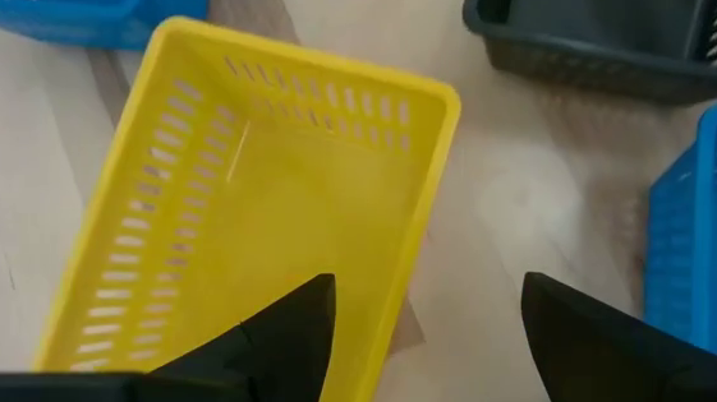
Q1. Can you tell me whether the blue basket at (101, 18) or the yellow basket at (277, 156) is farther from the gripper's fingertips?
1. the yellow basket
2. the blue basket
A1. 2.

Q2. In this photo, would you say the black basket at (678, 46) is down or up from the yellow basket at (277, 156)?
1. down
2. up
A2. 2.

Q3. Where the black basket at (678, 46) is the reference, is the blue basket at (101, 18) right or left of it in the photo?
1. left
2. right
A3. 1.

